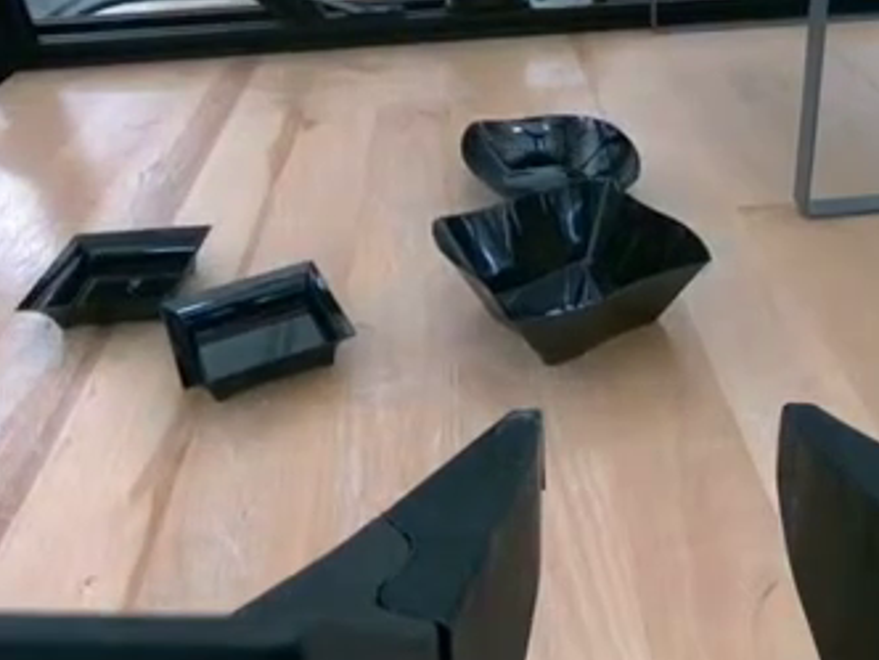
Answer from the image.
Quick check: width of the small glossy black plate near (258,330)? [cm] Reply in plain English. From the image, the width of the small glossy black plate near (258,330) is estimated at 6.1 centimetres.
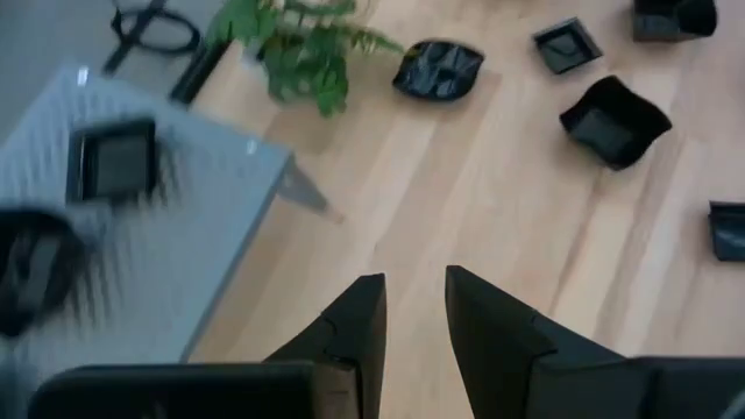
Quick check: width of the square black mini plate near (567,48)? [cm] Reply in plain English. From the image, the width of the square black mini plate near (567,48) is estimated at 6.4 centimetres.
